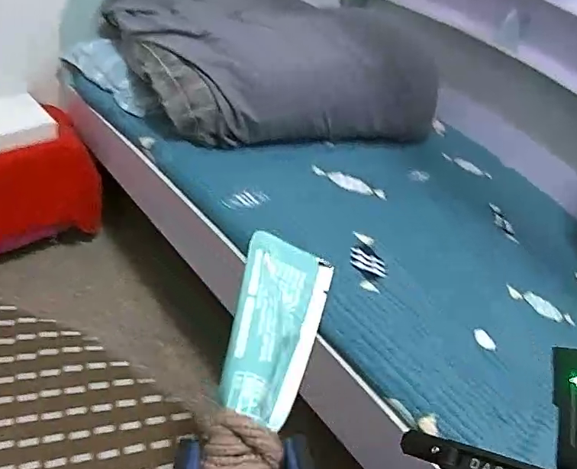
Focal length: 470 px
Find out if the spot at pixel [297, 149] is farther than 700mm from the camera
yes
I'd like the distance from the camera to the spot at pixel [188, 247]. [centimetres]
92.8
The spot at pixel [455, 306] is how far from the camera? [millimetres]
792
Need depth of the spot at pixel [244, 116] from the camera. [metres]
0.994
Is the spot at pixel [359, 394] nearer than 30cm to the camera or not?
no
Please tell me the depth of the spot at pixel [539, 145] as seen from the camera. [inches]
57.1
